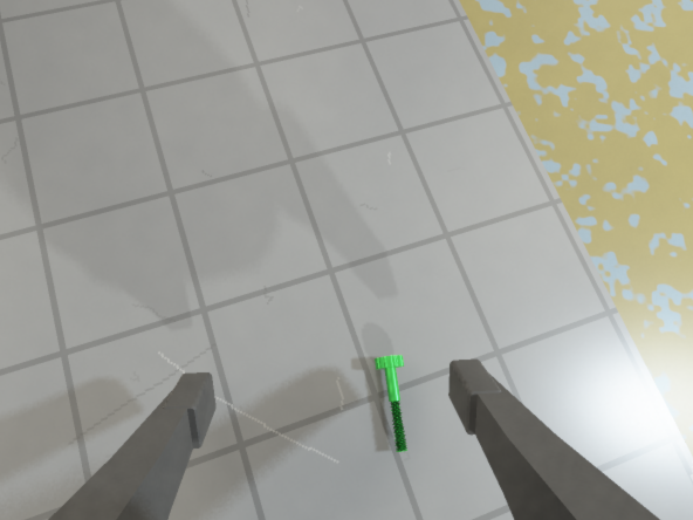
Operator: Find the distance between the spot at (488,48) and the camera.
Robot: That's 21.4 centimetres.
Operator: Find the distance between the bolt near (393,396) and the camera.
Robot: That's 15.1 centimetres.
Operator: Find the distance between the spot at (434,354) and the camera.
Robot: That's 16.4 centimetres.
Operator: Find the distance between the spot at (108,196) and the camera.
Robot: That's 16.9 centimetres.
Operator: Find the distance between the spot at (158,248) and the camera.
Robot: That's 16.5 centimetres.
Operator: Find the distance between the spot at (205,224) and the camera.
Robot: That's 17.0 centimetres.
